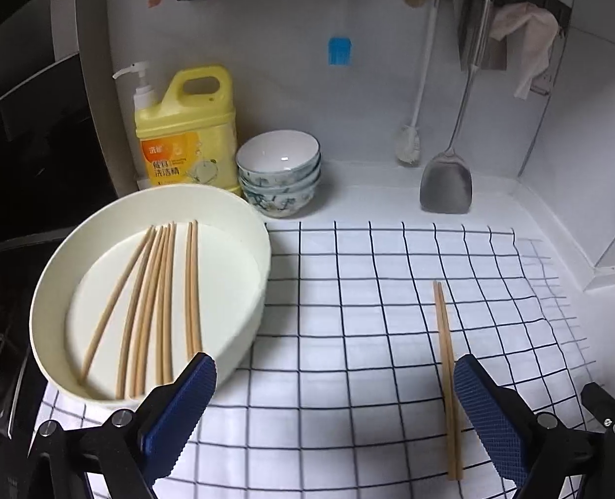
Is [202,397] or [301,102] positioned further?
[301,102]

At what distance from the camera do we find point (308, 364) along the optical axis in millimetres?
284

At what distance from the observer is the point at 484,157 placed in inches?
19.35

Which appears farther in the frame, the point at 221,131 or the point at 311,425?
the point at 221,131

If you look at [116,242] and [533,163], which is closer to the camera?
[116,242]

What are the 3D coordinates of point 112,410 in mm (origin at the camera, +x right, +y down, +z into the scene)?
(-155, 119, 173)

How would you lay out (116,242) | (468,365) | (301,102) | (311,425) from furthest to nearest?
(301,102), (116,242), (311,425), (468,365)

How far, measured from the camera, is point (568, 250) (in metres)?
0.382

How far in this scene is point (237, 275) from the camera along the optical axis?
337 mm

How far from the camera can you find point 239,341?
23.8 centimetres

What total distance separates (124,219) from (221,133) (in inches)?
7.05

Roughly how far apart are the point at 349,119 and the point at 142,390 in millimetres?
456

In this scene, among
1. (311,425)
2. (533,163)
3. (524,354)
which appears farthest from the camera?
(533,163)

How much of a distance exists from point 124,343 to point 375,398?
0.262 m

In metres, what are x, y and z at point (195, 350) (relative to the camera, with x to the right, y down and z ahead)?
(-0.109, 0.094, 0.264)

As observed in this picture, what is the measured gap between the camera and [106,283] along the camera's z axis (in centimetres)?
32.4

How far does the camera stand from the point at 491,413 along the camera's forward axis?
69mm

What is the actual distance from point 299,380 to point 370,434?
8.5cm

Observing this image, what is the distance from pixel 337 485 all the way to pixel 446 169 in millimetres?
438

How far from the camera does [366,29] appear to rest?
342 mm

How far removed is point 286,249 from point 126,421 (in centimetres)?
33.3

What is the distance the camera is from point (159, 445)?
0.063 m

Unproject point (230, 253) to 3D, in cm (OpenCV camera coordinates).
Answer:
(-9.4, 0.5, 36.0)
